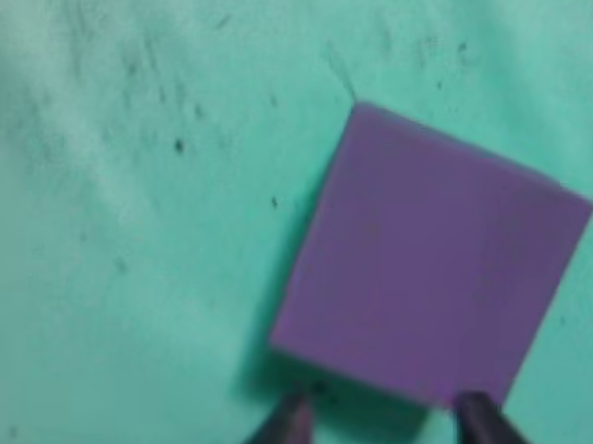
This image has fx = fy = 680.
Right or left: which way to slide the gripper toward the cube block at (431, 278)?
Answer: right
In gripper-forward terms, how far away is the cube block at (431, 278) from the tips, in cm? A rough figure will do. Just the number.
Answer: 3
